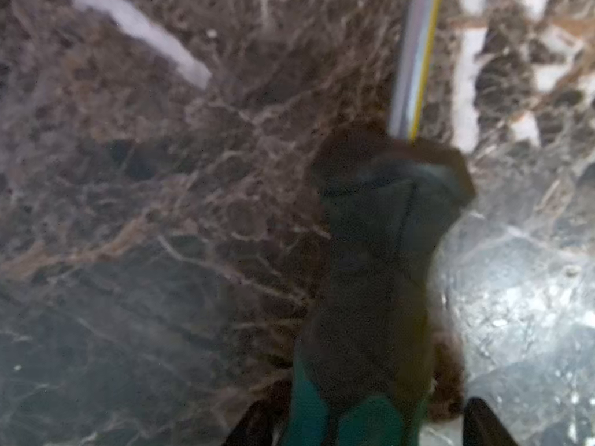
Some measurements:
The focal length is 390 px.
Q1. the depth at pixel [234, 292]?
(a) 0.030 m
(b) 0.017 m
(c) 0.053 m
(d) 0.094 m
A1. d

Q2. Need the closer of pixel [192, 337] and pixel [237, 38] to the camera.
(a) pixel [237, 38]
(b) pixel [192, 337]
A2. a

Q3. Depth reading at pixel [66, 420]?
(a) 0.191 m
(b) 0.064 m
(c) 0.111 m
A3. c

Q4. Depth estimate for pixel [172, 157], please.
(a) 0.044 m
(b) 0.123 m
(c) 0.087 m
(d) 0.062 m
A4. c

